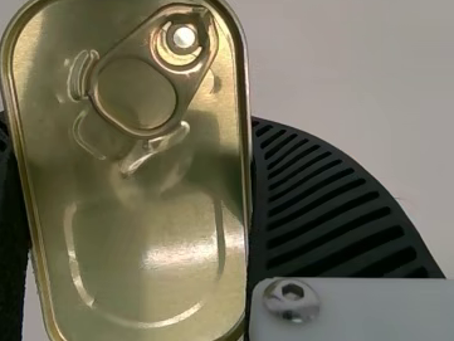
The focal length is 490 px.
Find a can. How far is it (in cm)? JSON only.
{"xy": [123, 81], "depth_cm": 10.8}
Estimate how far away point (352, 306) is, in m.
0.066
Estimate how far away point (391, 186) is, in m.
0.423
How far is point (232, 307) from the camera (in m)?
0.116
